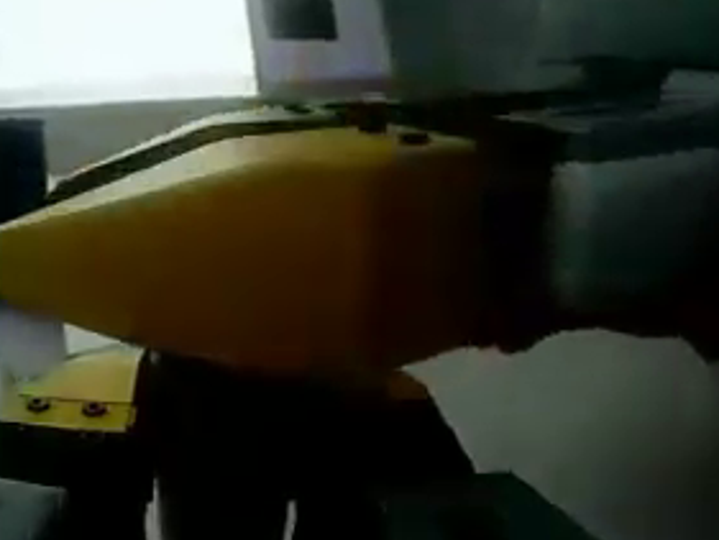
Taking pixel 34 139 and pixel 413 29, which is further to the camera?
pixel 413 29

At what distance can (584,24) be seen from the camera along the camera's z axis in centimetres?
13.1

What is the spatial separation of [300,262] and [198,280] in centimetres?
1.3

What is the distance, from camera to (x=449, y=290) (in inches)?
2.87

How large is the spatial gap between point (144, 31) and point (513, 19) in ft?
3.120

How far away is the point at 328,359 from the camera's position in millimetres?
69

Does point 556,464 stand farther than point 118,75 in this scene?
No

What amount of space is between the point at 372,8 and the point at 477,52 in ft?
0.855

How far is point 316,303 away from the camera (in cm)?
6.6

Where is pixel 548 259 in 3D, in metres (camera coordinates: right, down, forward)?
(0.027, 0.000, 0.075)

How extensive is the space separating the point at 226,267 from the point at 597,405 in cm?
21.0

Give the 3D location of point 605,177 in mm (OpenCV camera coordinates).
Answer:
(35, -10, 70)

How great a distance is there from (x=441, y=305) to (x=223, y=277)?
0.094 ft

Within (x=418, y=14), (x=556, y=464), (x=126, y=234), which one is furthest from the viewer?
(x=418, y=14)

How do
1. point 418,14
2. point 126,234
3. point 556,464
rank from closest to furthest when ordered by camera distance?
point 126,234
point 556,464
point 418,14

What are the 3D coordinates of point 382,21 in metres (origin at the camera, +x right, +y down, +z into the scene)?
(0.068, -0.532, 1.110)

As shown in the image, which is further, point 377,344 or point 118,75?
point 118,75

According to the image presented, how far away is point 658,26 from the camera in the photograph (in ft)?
0.357

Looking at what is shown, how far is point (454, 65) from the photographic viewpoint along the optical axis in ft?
3.808

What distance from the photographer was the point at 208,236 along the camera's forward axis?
63 millimetres

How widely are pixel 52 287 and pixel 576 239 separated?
0.071 m

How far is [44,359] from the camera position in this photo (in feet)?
0.736

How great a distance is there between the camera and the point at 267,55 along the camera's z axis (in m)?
0.903
